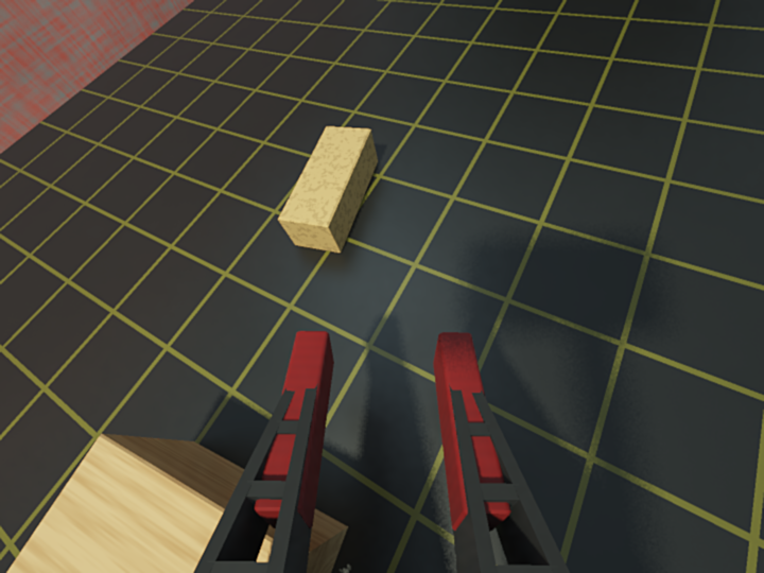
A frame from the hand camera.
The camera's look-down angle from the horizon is 61°.
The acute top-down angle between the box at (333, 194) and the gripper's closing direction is 74°.
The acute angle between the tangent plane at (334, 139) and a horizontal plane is 0°.
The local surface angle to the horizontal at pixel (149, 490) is 0°.
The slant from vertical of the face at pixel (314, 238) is 0°.
